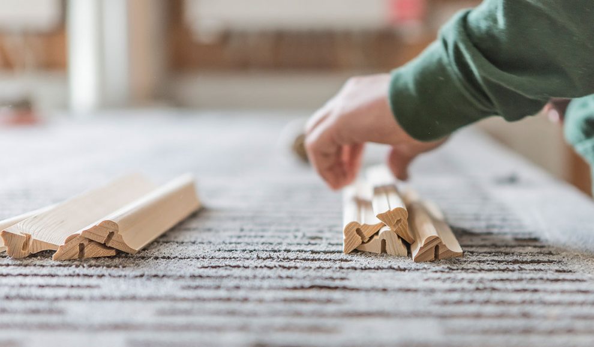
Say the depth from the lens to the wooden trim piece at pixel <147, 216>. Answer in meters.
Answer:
0.770
